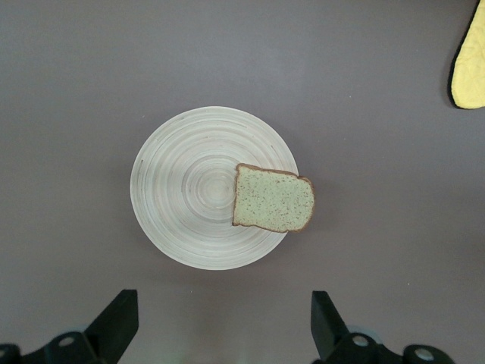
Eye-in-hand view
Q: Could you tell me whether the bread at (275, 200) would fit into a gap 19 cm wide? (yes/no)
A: Yes.
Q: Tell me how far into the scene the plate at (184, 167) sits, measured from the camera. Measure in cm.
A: 53.1 cm.
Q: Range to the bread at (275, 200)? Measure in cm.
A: 51.7 cm.
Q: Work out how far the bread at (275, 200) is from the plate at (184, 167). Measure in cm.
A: 17.4 cm.
